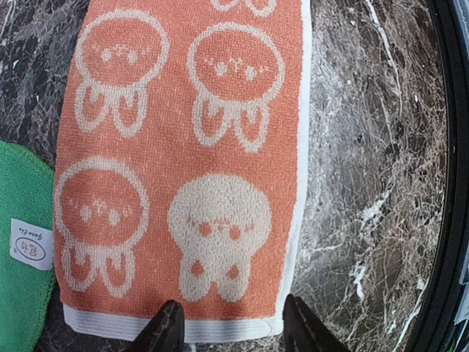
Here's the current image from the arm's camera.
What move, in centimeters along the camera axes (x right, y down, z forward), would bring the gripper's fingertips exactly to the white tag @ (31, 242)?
-11.2, -1.8, 1.5

